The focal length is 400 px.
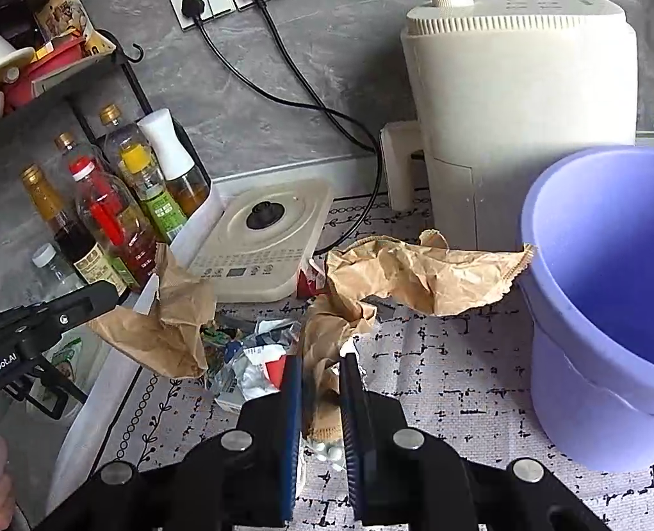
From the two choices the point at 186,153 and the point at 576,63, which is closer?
the point at 576,63

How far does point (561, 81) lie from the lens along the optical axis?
0.213 m

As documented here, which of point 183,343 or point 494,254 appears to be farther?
point 183,343

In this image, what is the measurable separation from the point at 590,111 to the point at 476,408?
9.65 inches

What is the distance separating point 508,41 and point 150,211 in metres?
0.513

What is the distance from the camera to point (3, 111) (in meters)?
0.314

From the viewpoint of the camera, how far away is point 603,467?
0.663ft

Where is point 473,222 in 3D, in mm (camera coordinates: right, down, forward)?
(130, -38, 332)

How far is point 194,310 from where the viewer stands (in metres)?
0.224

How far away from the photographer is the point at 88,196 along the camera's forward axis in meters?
0.448

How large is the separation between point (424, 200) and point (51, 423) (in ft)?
1.873

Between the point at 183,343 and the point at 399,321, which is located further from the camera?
the point at 399,321

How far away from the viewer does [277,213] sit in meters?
0.534

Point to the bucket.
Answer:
[605,401]

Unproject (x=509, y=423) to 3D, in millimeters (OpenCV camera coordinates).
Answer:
(145, 124, 270)

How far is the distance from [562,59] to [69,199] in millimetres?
600

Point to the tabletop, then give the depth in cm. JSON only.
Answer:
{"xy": [477, 401], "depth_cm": 29.3}

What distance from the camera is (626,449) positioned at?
0.543 feet

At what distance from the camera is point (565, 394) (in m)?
0.187
